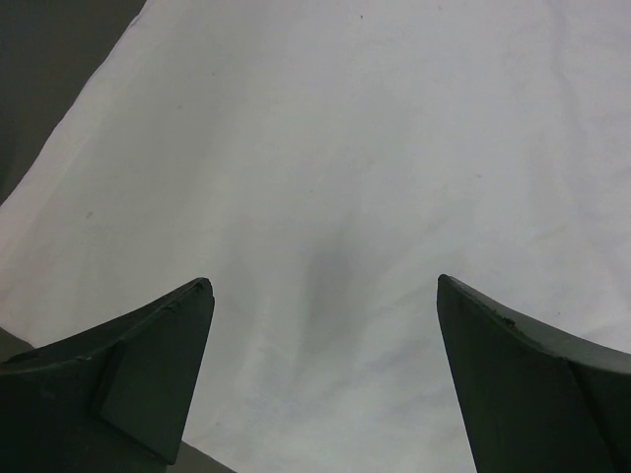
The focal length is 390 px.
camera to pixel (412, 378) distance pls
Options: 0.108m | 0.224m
0.224m
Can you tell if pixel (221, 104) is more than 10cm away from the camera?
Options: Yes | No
Yes
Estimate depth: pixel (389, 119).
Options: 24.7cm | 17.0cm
24.7cm
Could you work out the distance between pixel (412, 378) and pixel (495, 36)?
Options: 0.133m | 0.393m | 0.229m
0.229m
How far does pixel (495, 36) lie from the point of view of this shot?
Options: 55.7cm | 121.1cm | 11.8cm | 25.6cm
25.6cm
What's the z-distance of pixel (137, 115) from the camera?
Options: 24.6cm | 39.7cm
24.6cm
